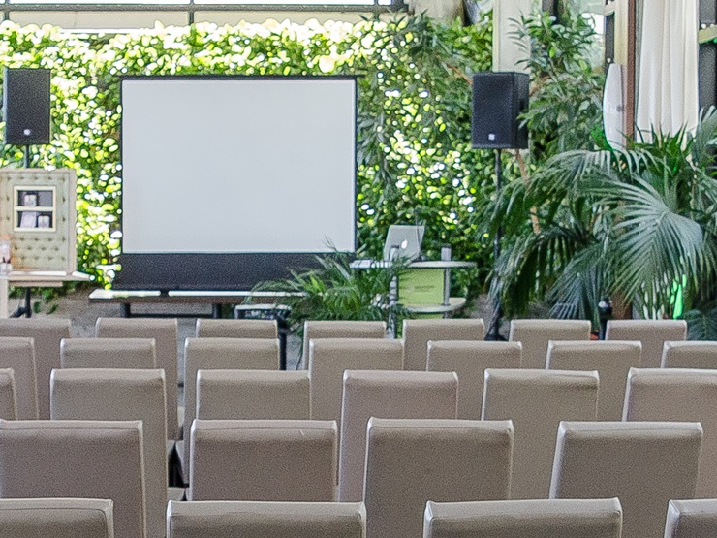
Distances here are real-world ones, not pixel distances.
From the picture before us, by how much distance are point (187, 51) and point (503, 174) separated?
12.0ft

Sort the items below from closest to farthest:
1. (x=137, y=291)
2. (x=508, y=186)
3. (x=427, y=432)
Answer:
(x=427, y=432) → (x=508, y=186) → (x=137, y=291)

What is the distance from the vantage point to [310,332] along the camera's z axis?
6.31 metres

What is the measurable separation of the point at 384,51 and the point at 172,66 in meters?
2.13

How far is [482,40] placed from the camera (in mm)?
14093

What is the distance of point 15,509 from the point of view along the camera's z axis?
8.06ft

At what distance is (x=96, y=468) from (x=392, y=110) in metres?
10.7

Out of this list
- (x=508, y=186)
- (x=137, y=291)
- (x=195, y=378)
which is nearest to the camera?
(x=195, y=378)

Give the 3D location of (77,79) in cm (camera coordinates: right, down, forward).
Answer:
(-274, -184, 1474)

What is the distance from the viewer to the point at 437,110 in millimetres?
13922

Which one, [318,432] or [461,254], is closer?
[318,432]

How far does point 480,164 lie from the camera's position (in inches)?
548

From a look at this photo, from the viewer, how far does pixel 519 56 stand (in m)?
13.4

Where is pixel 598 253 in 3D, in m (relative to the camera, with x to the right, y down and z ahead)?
(1.24, -0.07, 7.95)

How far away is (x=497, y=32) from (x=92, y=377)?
986cm

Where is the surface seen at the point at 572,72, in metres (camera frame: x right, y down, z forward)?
(1.54, -1.41, 11.18)

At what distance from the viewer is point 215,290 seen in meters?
12.0

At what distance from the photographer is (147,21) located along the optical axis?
17001mm

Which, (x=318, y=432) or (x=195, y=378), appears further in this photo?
(x=195, y=378)

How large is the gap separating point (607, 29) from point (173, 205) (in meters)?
3.61

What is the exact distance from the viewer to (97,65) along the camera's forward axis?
14.8 m

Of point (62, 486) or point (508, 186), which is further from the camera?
point (508, 186)

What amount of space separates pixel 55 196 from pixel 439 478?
9823mm
